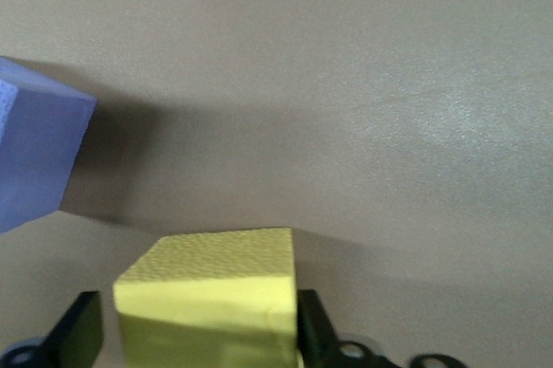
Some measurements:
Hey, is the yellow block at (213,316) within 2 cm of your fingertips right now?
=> No.
